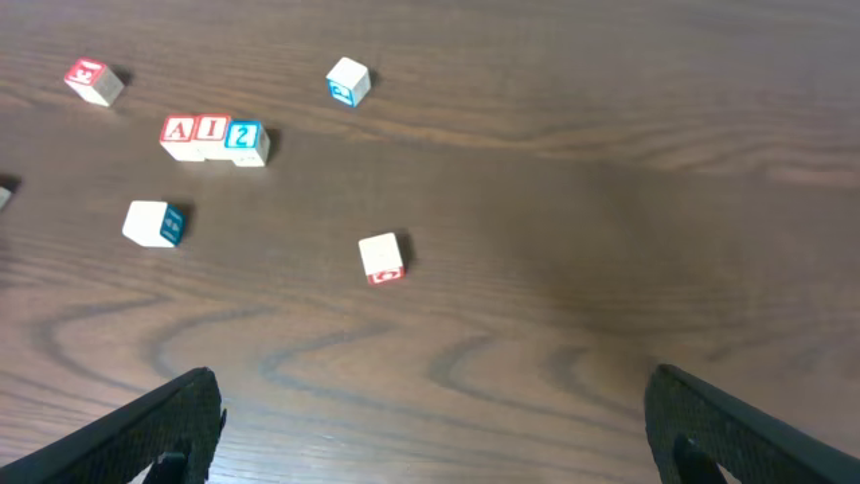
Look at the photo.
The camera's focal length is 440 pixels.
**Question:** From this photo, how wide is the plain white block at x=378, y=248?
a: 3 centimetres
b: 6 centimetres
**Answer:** a: 3 centimetres

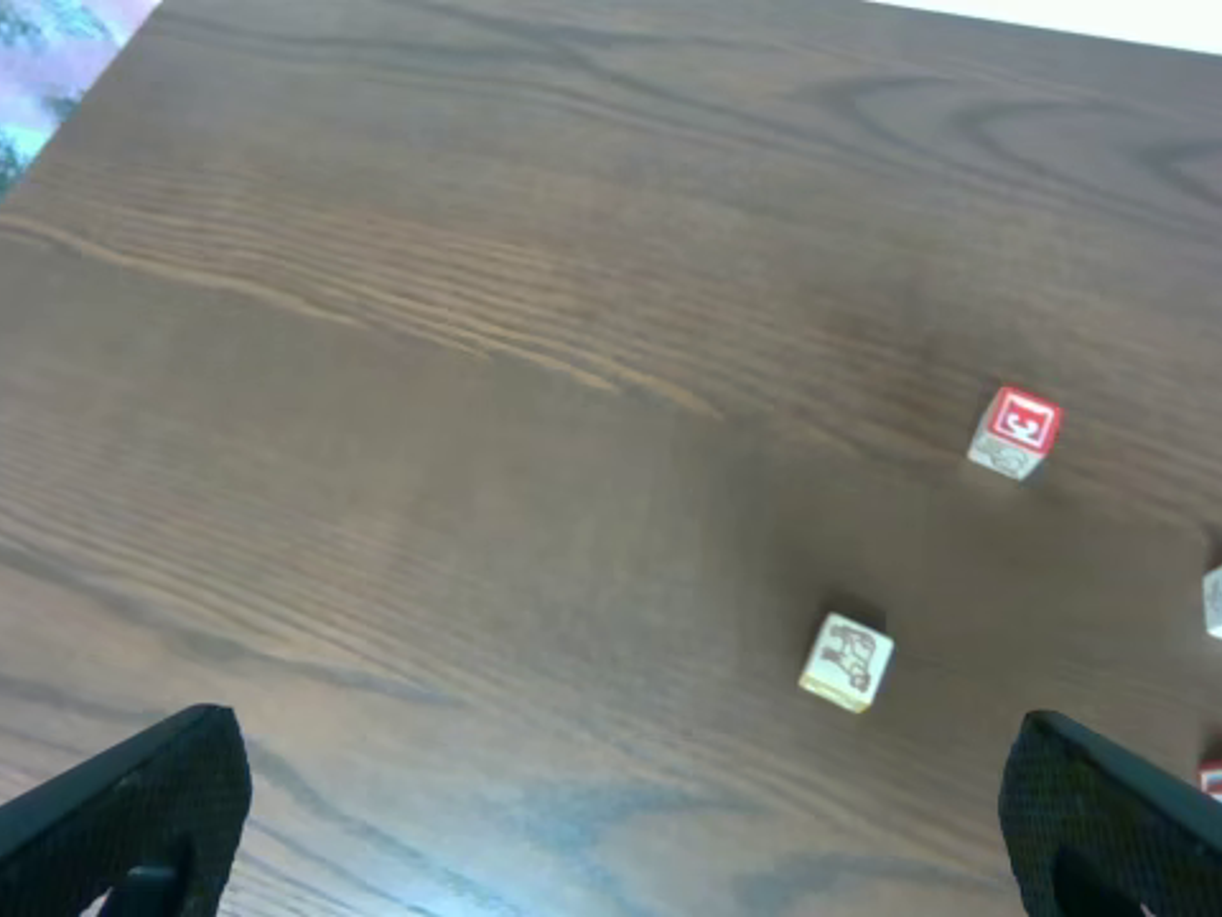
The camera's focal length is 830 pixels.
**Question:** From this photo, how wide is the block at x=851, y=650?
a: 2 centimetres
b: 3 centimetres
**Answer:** b: 3 centimetres

